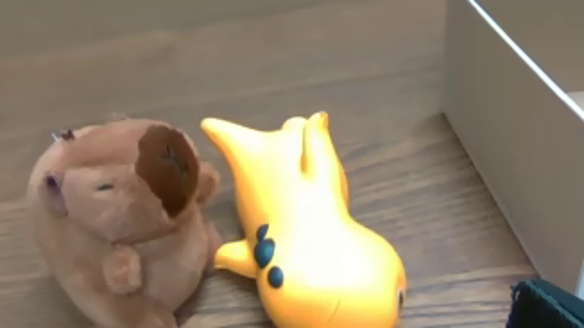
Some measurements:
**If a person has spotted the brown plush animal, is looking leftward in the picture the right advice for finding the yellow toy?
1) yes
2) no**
2) no

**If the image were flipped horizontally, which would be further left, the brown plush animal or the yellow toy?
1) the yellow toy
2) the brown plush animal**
1) the yellow toy

